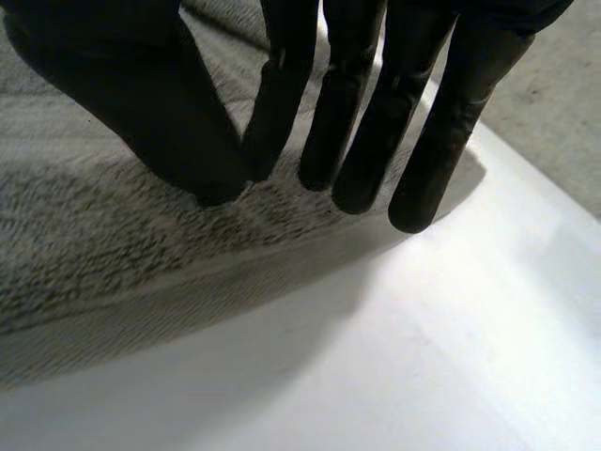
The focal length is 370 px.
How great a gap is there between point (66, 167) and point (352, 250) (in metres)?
0.114

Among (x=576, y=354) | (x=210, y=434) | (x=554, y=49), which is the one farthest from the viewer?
(x=554, y=49)

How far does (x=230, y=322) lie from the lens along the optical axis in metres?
0.111

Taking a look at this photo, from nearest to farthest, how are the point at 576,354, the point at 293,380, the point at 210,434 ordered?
the point at 210,434 < the point at 293,380 < the point at 576,354

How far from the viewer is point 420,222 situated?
0.114m

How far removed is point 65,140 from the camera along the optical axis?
125mm

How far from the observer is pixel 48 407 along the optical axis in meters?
0.076

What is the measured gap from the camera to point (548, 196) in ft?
1.542

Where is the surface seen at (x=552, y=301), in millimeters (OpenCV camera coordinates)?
(169, 52, 242)

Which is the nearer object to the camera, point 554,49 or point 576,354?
point 576,354

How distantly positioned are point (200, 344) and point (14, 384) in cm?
4.1

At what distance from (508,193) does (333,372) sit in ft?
1.102

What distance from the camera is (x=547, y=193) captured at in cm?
48.7

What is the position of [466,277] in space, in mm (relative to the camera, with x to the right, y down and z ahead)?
(94, 31, 205)

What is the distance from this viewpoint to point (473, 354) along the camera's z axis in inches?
6.34

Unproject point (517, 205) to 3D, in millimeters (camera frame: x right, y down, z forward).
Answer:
(215, -17, 358)

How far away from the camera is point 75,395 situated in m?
0.079

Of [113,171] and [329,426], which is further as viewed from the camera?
[113,171]

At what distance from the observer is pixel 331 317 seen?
13.3 centimetres

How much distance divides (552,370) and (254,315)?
0.538 feet

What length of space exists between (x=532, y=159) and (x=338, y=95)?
57.1 centimetres

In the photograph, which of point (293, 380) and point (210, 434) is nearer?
point (210, 434)

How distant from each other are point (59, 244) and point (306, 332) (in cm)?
7.8
